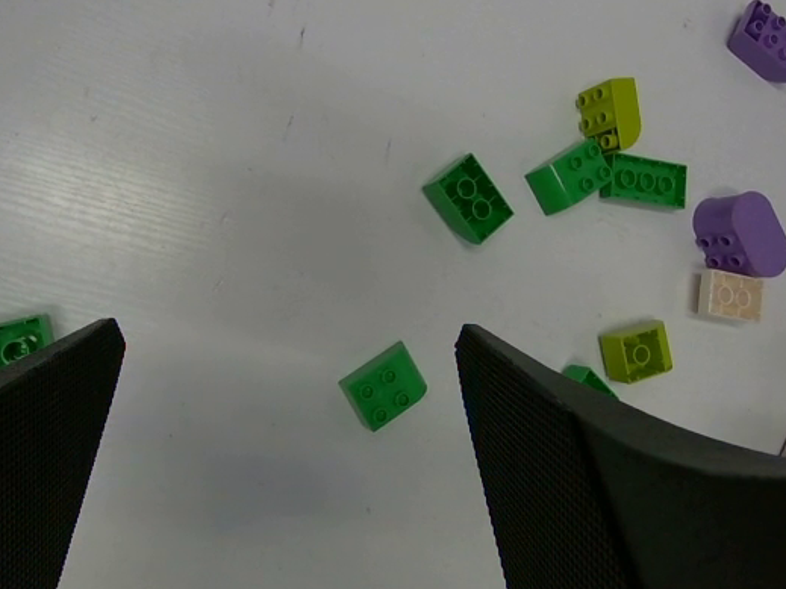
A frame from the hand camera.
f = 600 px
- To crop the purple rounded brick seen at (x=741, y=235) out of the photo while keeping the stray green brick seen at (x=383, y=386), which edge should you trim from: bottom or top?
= top
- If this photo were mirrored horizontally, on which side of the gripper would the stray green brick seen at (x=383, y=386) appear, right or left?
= left
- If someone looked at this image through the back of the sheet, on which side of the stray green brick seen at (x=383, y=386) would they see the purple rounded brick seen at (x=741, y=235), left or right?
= left
